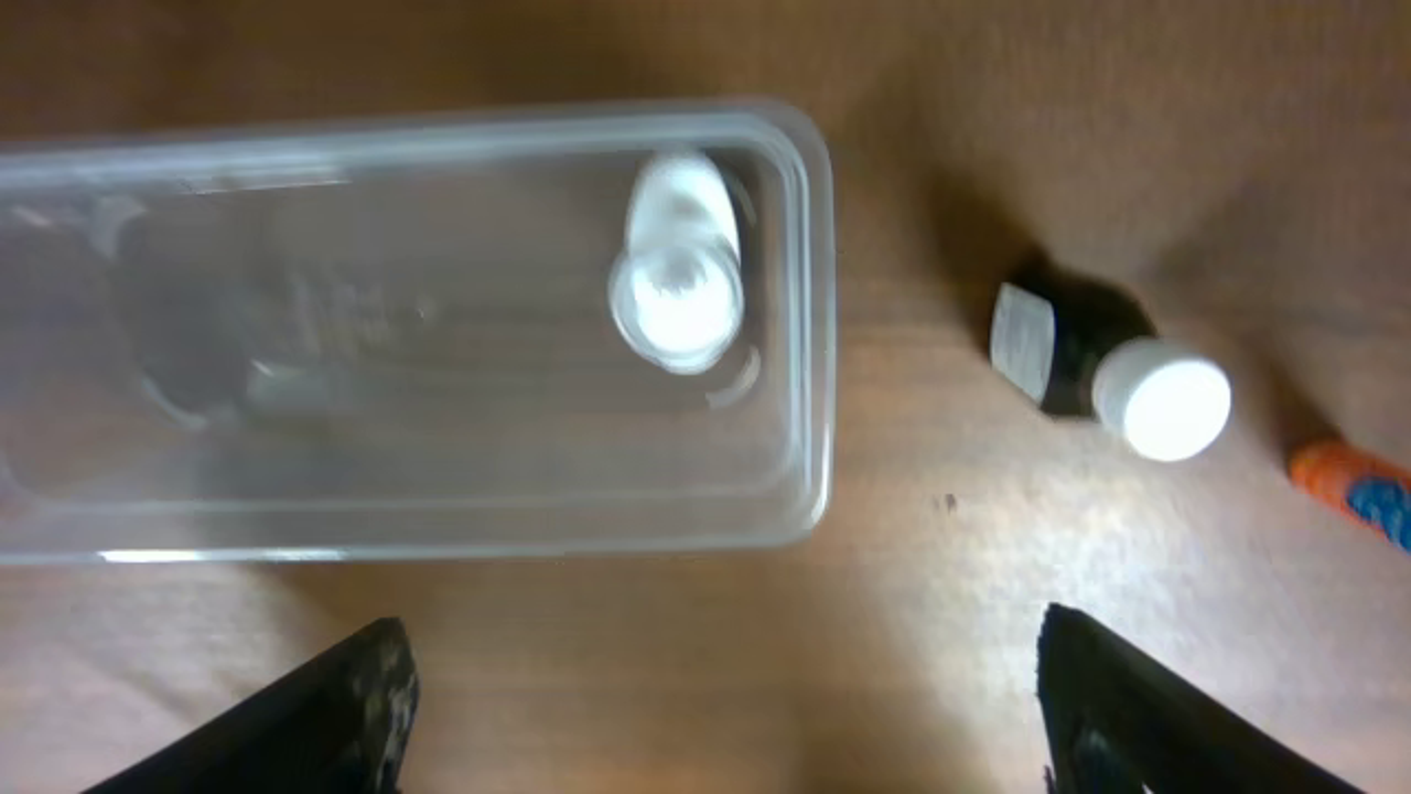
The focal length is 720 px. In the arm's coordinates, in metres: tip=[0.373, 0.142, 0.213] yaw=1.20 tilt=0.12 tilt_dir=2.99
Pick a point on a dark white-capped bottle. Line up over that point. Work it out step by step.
Dark white-capped bottle: pixel (1081, 351)
Spot straight below the gripper: (715, 313)
Error right in the picture ≈ 0.118 m
Error up in the picture ≈ 0.006 m, ignoring height (the point only appears below the landing spot because of the viewpoint)
Picture right, in the arm's axes = (cos(yaw), sin(yaw)) = (cos(1.20), sin(1.20)) = (0.362, 0.932)
Picture up, in the arm's axes = (-sin(yaw), cos(yaw)) = (-0.932, 0.362)
Move = error right * picture right + error up * picture up = 0.118 * (0.362, 0.932) + 0.006 * (-0.932, 0.362) = (0.037, 0.112) m
Goal = tip + move = (0.373, 0.142) + (0.037, 0.112) = (0.410, 0.254) m
Length of the move = sqrt(0.037^2 + 0.112^2) = 0.118 m
Already lined up (within 0.02 m)? 0.118 >= 0.02, so no
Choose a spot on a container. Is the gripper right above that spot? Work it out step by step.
Container: pixel (325, 376)
Spot straight below the gripper: (715, 313)
Error right in the picture ≈ -0.178 m
Error up in the picture ≈ -0.031 m
Picture right, in the arm's axes = (cos(yaw), sin(yaw)) = (cos(1.20), sin(1.20)) = (0.362, 0.932)
Picture up, in the arm's axes = (-sin(yaw), cos(yaw)) = (-0.932, 0.362)
Move = error right * picture right + error up * picture up = -0.178 * (0.362, 0.932) + (-0.031) * (-0.932, 0.362) = (-0.036, -0.177) m
Goal = tip + move = (0.373, 0.142) + (-0.036, -0.177) = (0.337, -0.035) m
Length of the move = sqrt((-0.036)^2 + (-0.177)^2) = 0.181 m
Lined up (within 0.02 m)? 0.181 >= 0.02, so no
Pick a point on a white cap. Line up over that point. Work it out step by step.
White cap: pixel (1158, 387)
Spot straight below the gripper: (715, 313)
Error right in the picture ≈ 0.124 m
Error up in the picture ≈ 0.004 m
Picture right, in the arm's axes = (cos(yaw), sin(yaw)) = (cos(1.20), sin(1.20)) = (0.362, 0.932)
Picture up, in the arm's axes = (-sin(yaw), cos(yaw)) = (-0.932, 0.362)
Move = error right * picture right + error up * picture up = 0.124 * (0.362, 0.932) + 0.004 * (-0.932, 0.362) = (0.041, 0.117) m
Goal = tip + move = (0.373, 0.142) + (0.041, 0.117) = (0.414, 0.259) m
Length of the move = sqrt(0.041^2 + 0.117^2) = 0.124 m
Already lined up (within 0.02 m)? 0.124 >= 0.02, so no
